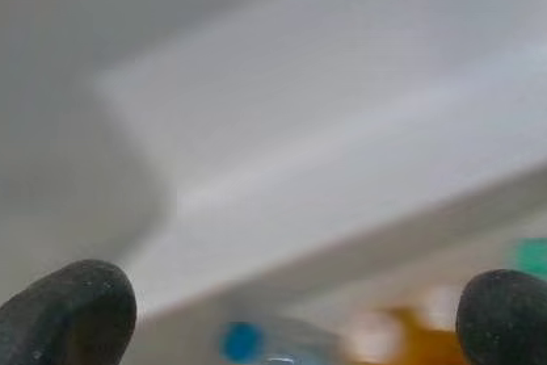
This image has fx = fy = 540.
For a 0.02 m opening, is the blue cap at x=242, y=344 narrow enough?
no
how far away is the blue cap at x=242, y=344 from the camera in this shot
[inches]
16.4 in
